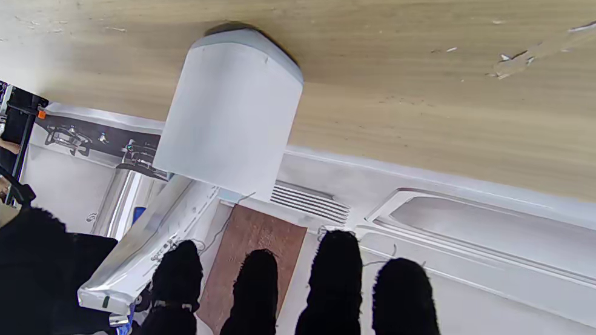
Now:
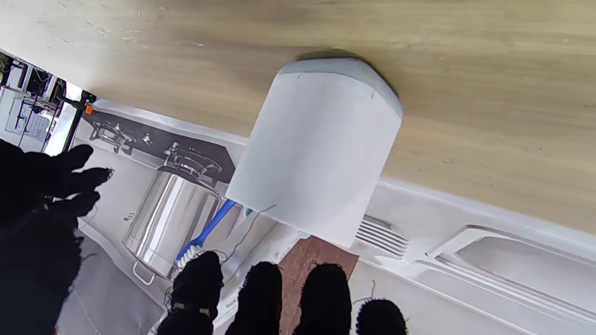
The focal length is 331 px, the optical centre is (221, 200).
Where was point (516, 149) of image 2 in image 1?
[407, 105]
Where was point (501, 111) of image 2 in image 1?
[378, 67]
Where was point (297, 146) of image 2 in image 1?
[206, 111]
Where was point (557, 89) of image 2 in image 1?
[406, 39]
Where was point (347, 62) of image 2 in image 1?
[243, 33]
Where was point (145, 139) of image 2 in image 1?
[101, 138]
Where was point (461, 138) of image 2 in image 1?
[363, 99]
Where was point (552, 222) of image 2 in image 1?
[466, 177]
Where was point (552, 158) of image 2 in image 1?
[435, 109]
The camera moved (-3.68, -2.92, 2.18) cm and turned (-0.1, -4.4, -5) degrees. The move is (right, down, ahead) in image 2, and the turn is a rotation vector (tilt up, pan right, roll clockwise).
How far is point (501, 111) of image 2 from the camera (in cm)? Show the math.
In image 1: (378, 67)
Lens distortion: small
Corrected for the turn = (378, 67) rotated by (0.1, 4.4, 5) degrees = (422, 77)
Disparity in x = 422 - 501 = -79 px
Pixels from centre = 422 - 221 = 201 px
Depth = (focal length * move right - pixels from centre * move ahead) / disparity = (331 * (-3.68) - 201 * 2.18) / (-79) = (-1218.08 - 438.18) / (-79) = -1656.26 / (-79) = 21.0 cm
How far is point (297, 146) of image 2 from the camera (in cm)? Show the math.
In image 1: (206, 111)
Lens distortion: small
Corrected for the turn = (206, 111) rotated by (0.1, 4.4, 5) degrees = (239, 110)
Disparity in x = 239 - 297 = -58 px
Pixels from centre = 239 - 221 = 18 px
Depth = (focal length * move right - pixels from centre * move ahead) / disparity = (331 * (-3.68) - 18 * 2.18) / (-58) = (-1218.08 - 39.24) / (-58) = -1257.32 / (-58) = 21.7 cm
